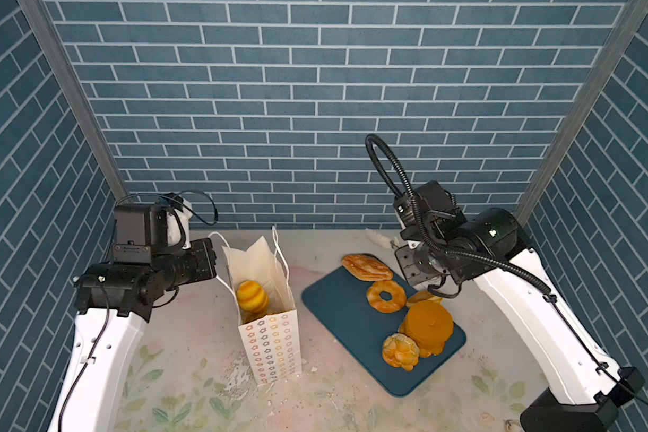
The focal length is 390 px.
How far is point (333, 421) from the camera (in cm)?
86.4
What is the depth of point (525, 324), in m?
0.465
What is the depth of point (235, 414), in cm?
87.6
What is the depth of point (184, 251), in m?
0.621
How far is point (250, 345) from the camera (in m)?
0.764
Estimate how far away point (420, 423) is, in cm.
86.4
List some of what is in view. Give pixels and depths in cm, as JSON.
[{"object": "long oval yellow bread", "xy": [252, 300], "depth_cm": 89.7}, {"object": "white paper bag", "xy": [267, 318], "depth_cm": 72.9}, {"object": "knotted yellow bread roll", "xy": [400, 350], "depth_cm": 89.3}, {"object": "large round orange cake", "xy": [430, 324], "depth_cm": 92.3}]
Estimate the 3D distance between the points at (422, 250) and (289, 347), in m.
0.373
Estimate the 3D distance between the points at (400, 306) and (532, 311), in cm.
59.6
